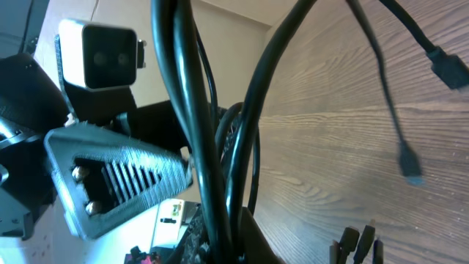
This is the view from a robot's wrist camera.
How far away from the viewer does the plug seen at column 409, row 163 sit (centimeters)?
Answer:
Its depth is about 31.7 cm.
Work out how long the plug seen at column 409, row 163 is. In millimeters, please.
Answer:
Approximately 60 mm.
